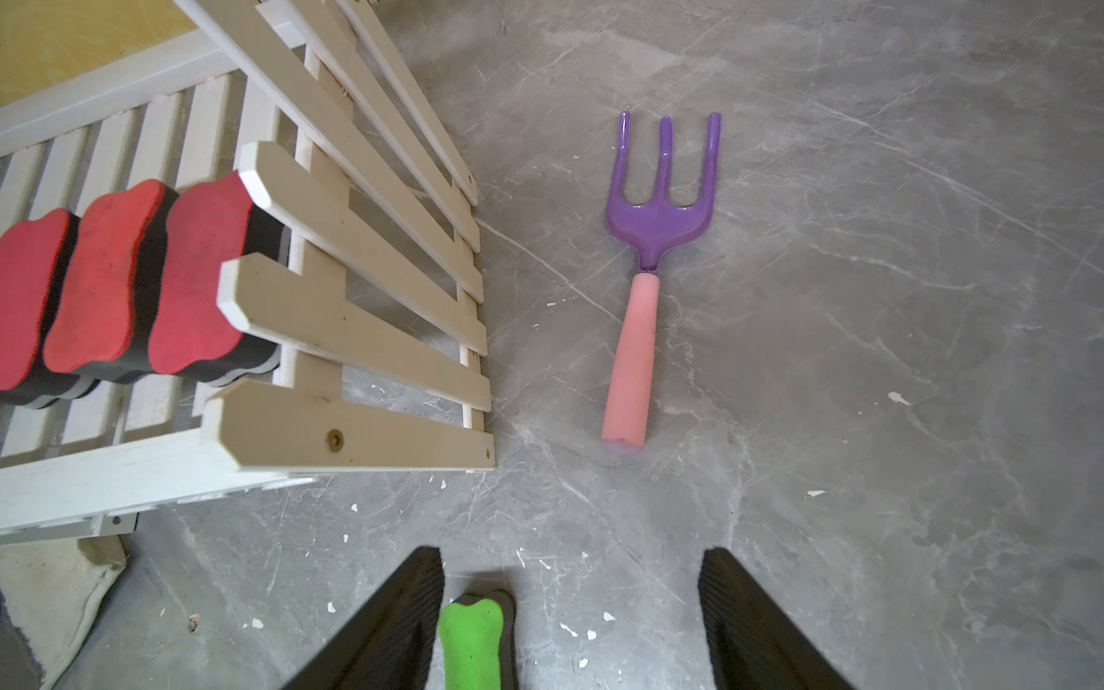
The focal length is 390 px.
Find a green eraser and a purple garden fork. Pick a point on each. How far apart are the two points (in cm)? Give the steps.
Green eraser: pixel (469, 626), depth ≈ 20.8 cm
Purple garden fork: pixel (653, 226), depth ≈ 26.2 cm
Offset across the image ≈ 24.3 cm
Depth offset = 26.2 - 20.8 = 5.4 cm
Total distance = √(offset across the image² + depth offset²) = √(24.3² + 5.4²) = 24.9 cm
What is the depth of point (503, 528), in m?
0.239
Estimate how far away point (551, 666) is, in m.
0.214
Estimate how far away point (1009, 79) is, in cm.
25.0
